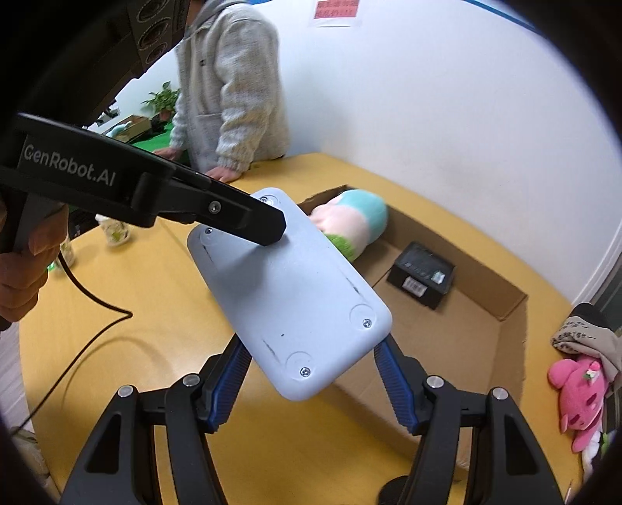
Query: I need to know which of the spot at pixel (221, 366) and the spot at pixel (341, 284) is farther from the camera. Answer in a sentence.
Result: That would be the spot at pixel (341, 284).
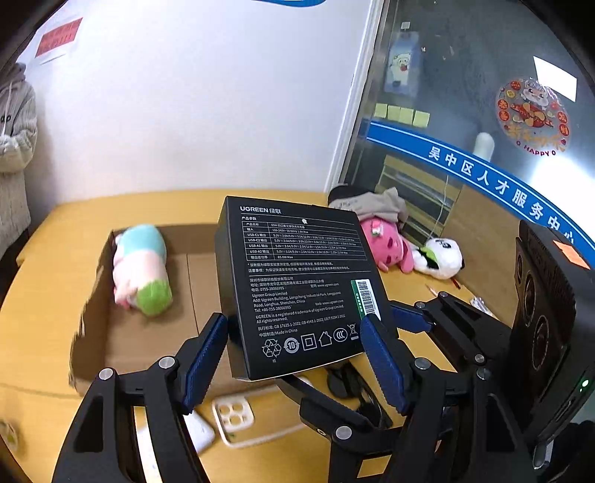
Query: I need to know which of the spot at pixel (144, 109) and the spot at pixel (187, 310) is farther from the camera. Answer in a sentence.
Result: That would be the spot at pixel (144, 109).
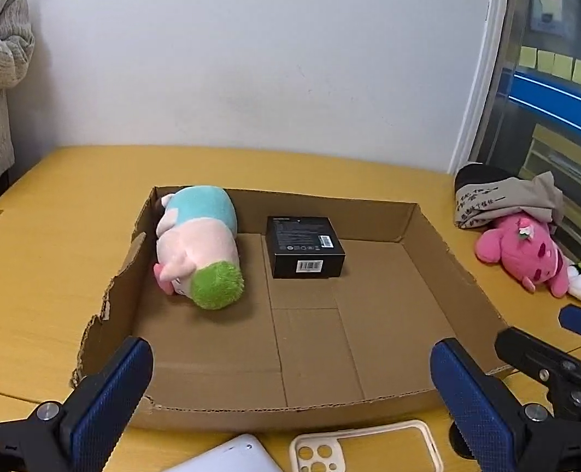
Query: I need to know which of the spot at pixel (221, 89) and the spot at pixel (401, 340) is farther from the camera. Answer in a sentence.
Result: That would be the spot at pixel (221, 89).
